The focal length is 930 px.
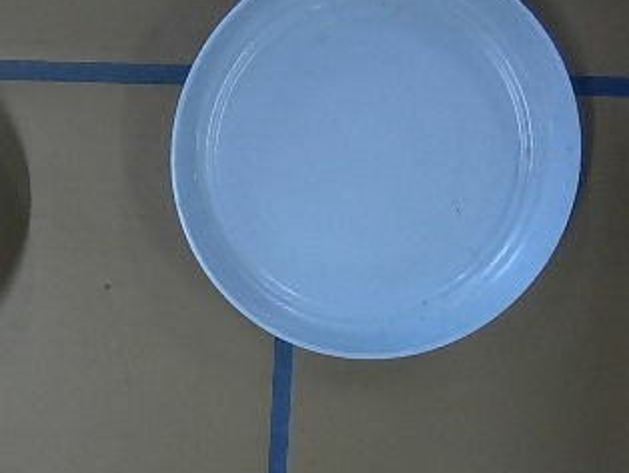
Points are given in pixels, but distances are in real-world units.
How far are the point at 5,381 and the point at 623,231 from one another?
34.0cm

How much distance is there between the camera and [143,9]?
0.469 metres

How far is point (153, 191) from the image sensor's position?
481mm

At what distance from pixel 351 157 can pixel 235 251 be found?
0.077 m

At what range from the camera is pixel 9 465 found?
0.491 metres

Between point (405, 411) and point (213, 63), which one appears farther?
point (405, 411)

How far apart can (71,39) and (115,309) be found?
142 millimetres

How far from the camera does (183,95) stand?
0.452 m

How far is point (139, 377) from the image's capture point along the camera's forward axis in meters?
0.492

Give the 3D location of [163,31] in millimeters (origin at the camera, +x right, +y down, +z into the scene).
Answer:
(-77, -105, 471)

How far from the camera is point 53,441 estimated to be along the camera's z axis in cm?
49.2

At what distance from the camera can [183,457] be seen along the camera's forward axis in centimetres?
50.0

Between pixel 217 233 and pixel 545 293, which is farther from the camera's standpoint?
pixel 545 293

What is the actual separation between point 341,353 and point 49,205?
0.171 metres

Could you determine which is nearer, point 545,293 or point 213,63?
point 213,63

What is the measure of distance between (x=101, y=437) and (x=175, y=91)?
19.1 centimetres

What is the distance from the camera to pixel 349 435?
0.507m

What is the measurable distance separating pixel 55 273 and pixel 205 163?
0.329 feet

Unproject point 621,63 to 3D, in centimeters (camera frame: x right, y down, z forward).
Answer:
(15.7, -8.9, 49.4)

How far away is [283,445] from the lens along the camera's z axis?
505 millimetres

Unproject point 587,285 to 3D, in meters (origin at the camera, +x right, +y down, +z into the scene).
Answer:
(0.145, 0.027, 0.508)
